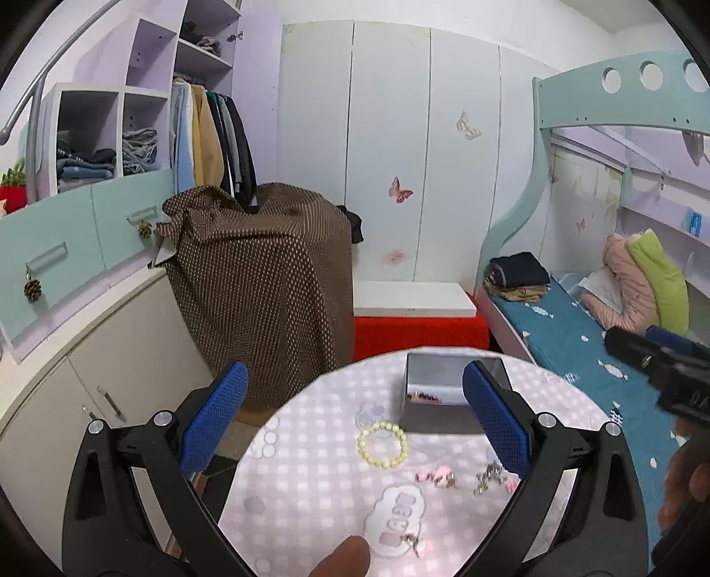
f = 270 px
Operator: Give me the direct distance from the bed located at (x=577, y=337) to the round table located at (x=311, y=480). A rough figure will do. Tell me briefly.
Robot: 1223 mm
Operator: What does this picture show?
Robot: It shows a bedroom where a gripper reaches over a table with a checked cloth, on which there are a grey box, a beaded bracelet and some small trinkets.
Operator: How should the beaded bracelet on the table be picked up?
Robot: Grip it gently by the beads on one side and lift slowly, so the string isn't strained.
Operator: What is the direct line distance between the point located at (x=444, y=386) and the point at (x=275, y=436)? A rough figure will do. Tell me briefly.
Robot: Looks like 258 mm.
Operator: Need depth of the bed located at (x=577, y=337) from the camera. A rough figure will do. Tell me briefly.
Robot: About 899 mm from the camera.
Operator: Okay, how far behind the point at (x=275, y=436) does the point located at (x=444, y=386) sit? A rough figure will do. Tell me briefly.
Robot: Approximately 81 mm.
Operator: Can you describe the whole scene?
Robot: A table with a pale checked cloth stands in a bedroom, holding an open grey box, a yellowish beaded bracelet and small trinkets, with the two blue-padded jaws of a gripper in front. On the left are cabinets, shelves of folded clothes and hanging garments, next to something draped in a brown patterned cloth. On the right is a bed with teal bedding, pink and green pillows and a pale blue-green frame, and the white panels at the back have butterfly decorations.
